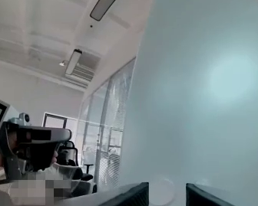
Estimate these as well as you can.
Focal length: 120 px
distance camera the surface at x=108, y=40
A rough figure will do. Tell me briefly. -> The surface at x=108, y=40 sits 10ft from the camera.
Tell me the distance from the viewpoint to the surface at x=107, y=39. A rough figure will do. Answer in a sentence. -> Relative to the camera, the surface at x=107, y=39 sits at a depth of 10ft.
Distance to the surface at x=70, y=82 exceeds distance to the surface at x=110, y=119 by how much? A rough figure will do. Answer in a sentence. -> Along the depth axis, the surface at x=70, y=82 lies beyond the surface at x=110, y=119 by 8ft.
